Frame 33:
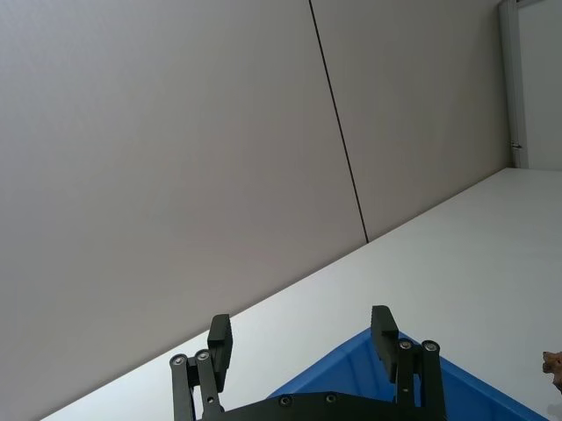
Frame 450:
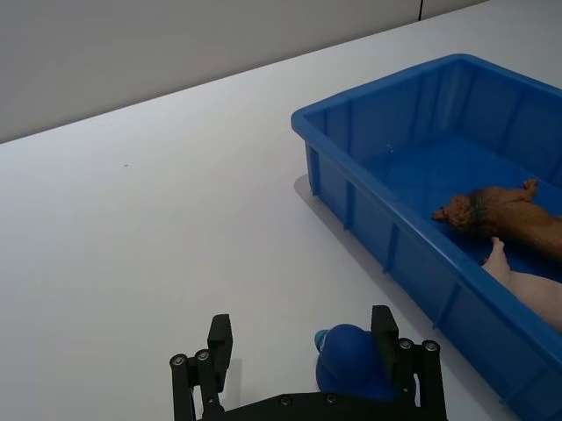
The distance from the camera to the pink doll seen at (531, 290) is 7.2 inches.
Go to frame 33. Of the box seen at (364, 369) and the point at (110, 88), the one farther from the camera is the point at (110, 88).
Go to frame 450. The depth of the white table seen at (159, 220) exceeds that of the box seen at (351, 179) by 3.4 inches.
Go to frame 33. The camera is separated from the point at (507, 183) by 28.8 inches.
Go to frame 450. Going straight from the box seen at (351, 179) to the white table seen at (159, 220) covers 6.8 inches.
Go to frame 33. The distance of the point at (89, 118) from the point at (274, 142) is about 10.1 inches.
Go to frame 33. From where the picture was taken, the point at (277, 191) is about 22.1 inches away.
